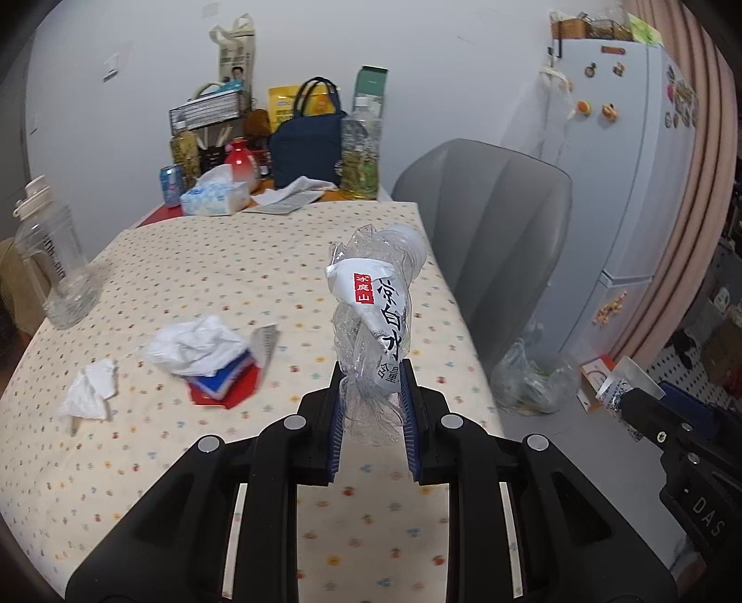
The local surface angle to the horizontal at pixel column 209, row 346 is 21 degrees.
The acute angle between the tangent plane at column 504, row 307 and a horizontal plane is 80 degrees.
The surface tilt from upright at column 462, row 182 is 25 degrees.
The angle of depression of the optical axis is 39 degrees.
